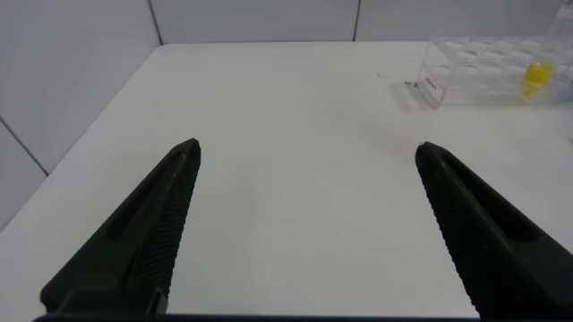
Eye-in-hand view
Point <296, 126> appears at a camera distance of fifteen inches.
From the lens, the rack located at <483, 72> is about fifteen inches away.
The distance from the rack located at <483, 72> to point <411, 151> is seven inches.
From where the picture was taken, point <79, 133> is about fourteen inches away.
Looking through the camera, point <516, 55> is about sixteen inches away.
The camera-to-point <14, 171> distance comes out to eleven inches.
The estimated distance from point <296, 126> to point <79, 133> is eleven inches.
